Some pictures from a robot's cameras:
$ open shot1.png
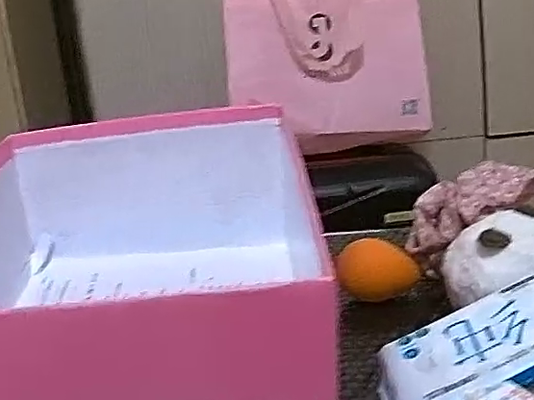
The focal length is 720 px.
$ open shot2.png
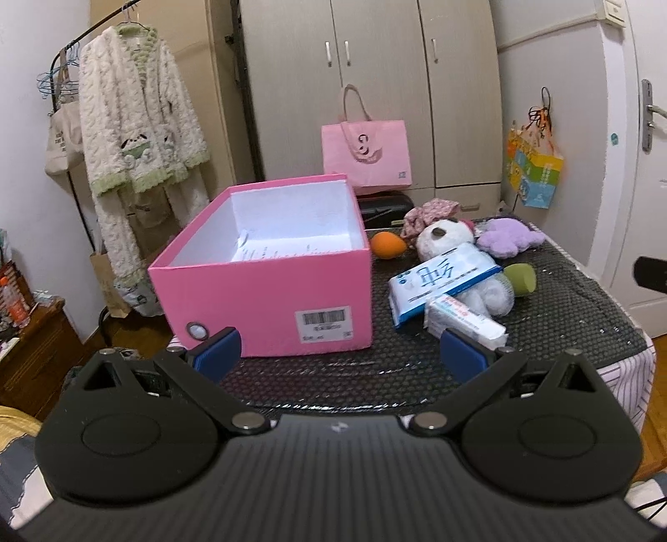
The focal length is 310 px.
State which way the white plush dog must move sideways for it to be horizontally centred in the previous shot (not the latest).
Left.
